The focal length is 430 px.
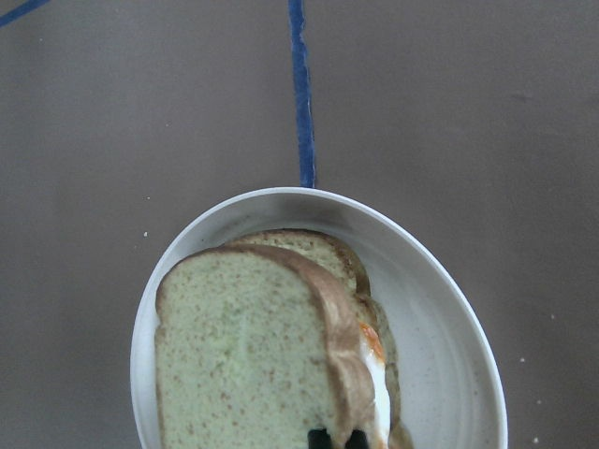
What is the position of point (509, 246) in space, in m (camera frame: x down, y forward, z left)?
(0.011, 0.195, -0.094)

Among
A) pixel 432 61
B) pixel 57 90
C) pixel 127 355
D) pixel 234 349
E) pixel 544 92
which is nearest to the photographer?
pixel 234 349

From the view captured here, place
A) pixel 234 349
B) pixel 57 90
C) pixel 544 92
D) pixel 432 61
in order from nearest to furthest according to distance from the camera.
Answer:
1. pixel 234 349
2. pixel 544 92
3. pixel 432 61
4. pixel 57 90

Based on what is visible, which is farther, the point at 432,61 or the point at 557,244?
the point at 432,61

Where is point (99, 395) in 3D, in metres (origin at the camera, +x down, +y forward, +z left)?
(0.124, 0.312, 0.145)

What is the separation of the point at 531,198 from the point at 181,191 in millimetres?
202

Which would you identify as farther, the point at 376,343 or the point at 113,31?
the point at 113,31

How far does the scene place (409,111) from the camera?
8.55 inches

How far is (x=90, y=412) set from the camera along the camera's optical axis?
316mm

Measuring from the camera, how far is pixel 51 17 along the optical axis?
352mm

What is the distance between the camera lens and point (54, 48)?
34.8 cm

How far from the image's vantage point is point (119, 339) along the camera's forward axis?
0.998 feet

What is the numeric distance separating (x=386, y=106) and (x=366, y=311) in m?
0.104

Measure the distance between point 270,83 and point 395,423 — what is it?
0.638 feet

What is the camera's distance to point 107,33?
320mm

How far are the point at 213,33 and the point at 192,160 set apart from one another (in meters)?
0.082

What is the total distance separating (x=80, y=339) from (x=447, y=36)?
0.315m

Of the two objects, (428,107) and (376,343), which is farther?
(428,107)

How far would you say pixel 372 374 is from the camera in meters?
0.163

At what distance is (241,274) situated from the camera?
0.172 metres

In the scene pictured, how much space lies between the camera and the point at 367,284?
8.37 inches

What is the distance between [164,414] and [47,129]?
267 mm

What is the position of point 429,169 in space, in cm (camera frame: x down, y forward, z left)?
(-2.6, 21.2, -6.3)
